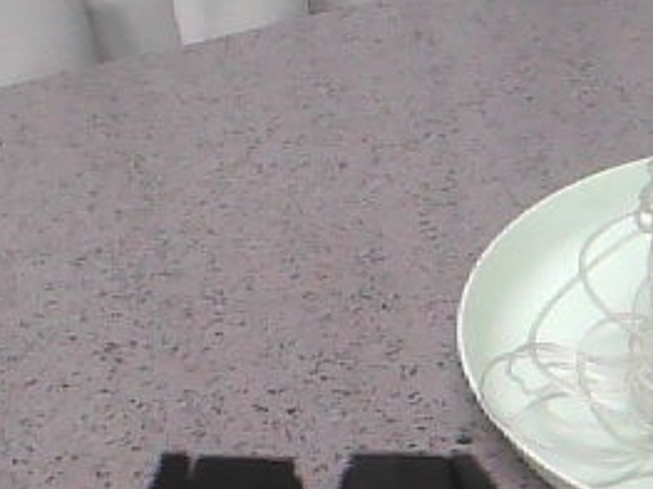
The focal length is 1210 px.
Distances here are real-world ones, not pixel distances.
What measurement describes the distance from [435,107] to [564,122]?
6.1 centimetres

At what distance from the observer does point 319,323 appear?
16.61 inches

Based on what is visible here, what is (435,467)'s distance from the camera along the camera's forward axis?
0.115 meters

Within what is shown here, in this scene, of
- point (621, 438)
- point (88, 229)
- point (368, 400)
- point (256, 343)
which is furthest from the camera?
point (88, 229)

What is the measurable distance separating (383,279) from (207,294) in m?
0.066

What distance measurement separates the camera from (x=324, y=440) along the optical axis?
1.223 feet

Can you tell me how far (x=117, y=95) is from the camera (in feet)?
1.986

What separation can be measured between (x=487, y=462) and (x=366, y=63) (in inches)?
11.13

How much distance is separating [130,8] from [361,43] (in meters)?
0.148

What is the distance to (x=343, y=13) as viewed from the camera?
64.2 cm

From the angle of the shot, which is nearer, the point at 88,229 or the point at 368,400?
the point at 368,400

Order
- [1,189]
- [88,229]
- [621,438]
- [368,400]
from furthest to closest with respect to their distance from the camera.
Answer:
[1,189]
[88,229]
[368,400]
[621,438]

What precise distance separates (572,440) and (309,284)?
128 mm

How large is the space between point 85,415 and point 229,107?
0.700 feet

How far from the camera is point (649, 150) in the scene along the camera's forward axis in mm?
480

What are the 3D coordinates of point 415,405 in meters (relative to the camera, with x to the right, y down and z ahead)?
(0.028, 0.050, 0.378)

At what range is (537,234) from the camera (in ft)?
1.365

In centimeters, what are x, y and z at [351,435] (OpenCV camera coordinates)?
(0.8, 5.9, 37.2)

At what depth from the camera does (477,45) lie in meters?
0.584

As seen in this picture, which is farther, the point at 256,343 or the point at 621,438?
the point at 256,343

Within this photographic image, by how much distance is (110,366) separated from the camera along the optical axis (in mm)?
422

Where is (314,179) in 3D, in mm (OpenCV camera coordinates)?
(-5, -27, 504)

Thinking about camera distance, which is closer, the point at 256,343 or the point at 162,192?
the point at 256,343
